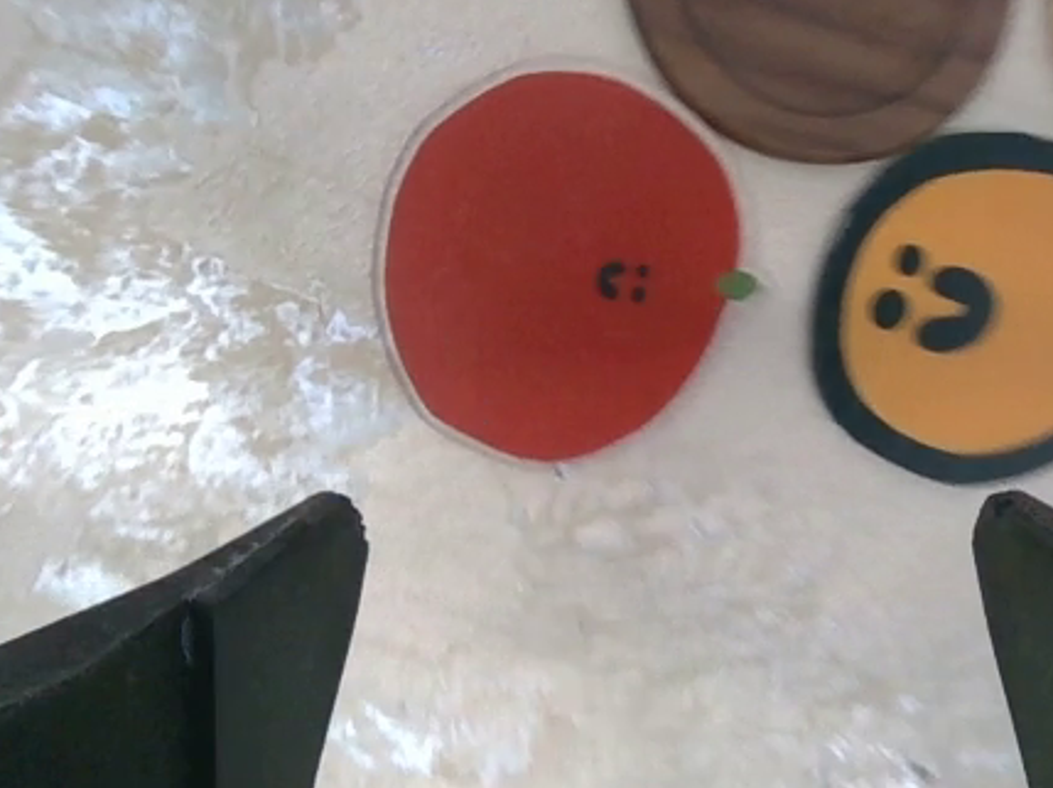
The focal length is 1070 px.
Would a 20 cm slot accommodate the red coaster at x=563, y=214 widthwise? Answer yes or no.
yes
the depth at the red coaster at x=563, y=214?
235 mm, roughly.
